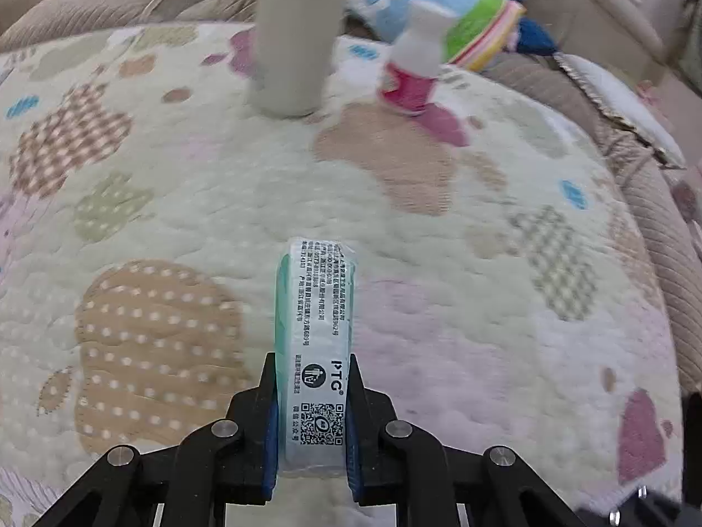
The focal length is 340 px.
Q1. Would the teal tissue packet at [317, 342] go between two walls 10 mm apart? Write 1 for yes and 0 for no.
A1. 0

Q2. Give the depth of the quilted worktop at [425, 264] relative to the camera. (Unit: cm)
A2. 20.5 cm

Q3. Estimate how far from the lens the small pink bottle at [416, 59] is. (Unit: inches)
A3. 9.0 in

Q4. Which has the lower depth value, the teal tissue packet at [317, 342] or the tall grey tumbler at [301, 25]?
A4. The teal tissue packet

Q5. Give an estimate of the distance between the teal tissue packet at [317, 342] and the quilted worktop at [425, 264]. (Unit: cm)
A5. 13.2 cm

